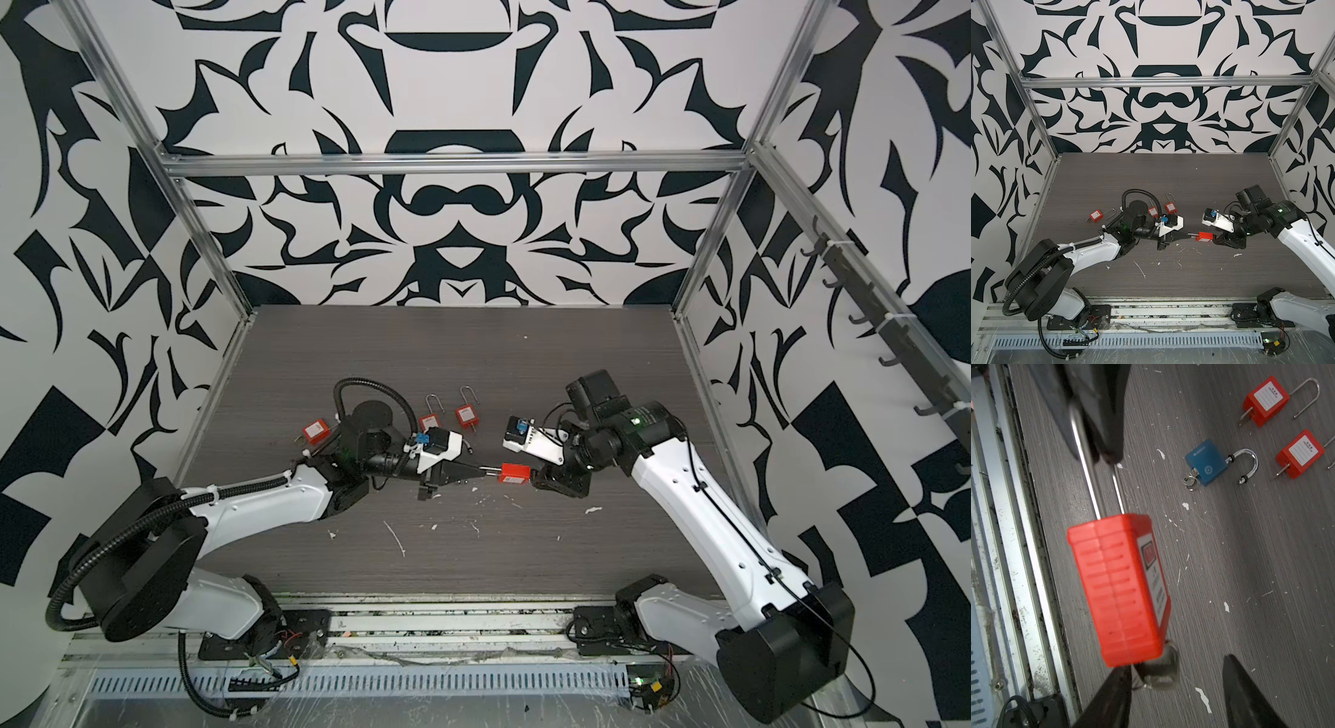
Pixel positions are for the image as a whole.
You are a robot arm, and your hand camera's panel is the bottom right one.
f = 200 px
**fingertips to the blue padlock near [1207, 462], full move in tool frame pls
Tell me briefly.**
Go 39 millimeters right, 60 millimeters up and 222 millimeters forward.

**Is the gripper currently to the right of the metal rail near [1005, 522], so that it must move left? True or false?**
true

